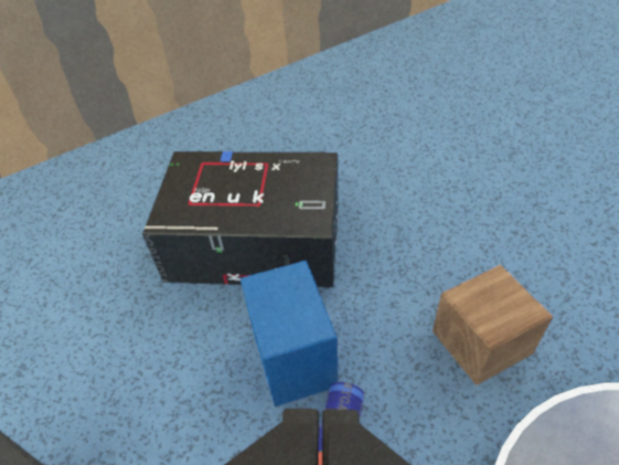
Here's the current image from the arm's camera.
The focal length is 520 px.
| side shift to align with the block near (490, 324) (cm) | right: 8 |
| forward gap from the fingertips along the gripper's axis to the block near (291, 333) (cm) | 10 |
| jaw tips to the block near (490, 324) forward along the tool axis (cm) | 11 |
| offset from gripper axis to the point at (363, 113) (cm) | right: 3 / up: 4 |
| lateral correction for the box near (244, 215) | left |
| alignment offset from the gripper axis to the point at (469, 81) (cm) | right: 13 / up: 6 |
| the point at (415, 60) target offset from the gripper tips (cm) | right: 8 / up: 8 / forward: 42 |
